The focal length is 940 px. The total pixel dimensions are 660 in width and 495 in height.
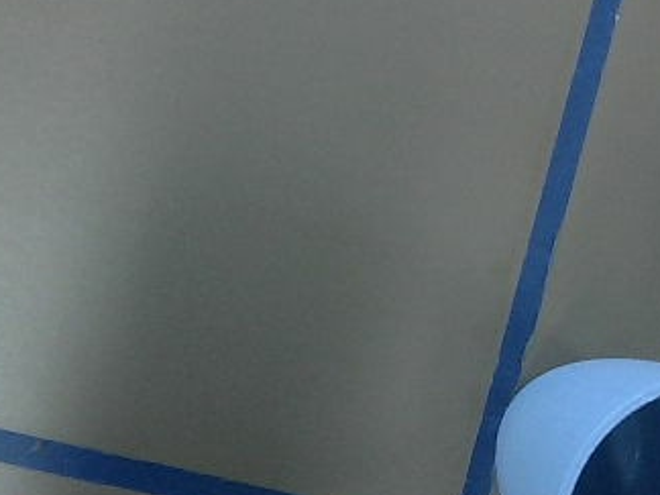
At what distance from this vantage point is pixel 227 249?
1.010ft

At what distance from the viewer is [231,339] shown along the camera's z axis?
309 mm

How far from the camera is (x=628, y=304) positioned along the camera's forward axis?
31.4cm

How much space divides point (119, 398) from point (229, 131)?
0.091 metres

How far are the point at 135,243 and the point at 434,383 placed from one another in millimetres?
106

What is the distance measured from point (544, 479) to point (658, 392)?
3.6 cm

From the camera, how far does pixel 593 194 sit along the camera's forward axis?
1.026 feet

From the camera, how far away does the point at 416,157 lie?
310 millimetres

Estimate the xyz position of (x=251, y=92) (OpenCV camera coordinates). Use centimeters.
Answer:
(-2.5, -5.0, 30.7)

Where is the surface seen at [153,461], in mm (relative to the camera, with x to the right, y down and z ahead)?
(-55, 67, 309)

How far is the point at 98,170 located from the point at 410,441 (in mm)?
132

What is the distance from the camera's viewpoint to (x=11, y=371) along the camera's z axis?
30.6 centimetres

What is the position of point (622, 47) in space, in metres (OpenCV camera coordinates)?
(0.100, -0.068, 0.312)

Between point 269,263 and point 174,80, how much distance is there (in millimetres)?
66

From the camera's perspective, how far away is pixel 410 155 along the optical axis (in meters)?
0.310

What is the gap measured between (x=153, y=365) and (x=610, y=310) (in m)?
0.151

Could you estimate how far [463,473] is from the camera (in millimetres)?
314

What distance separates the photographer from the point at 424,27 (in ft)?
1.012
